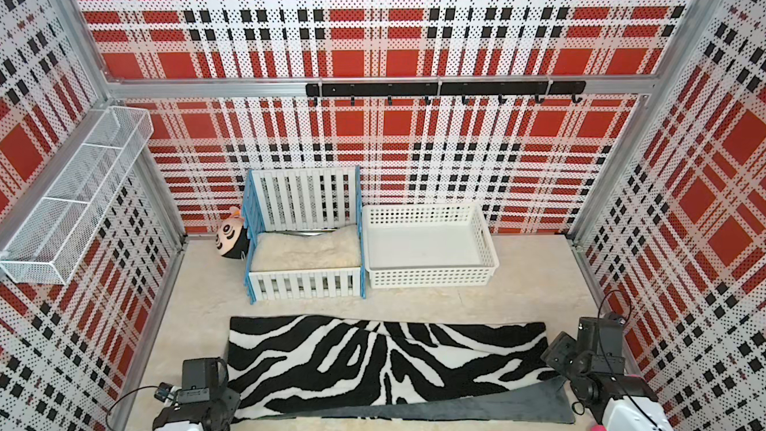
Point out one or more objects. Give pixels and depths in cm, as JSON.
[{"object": "panda plush toy", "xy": [231, 239], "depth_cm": 111.5}]
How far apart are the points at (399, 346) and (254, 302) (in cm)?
39.2
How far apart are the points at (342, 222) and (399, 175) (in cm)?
22.0
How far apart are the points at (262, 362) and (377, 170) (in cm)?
57.7
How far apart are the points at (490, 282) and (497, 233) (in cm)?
24.2
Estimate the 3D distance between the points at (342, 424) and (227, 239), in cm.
56.5
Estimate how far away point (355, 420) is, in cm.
88.8
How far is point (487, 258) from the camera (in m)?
1.117
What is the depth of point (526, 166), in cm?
111.4
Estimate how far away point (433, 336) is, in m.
1.006
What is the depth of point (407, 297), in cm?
109.8
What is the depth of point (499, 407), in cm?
91.0
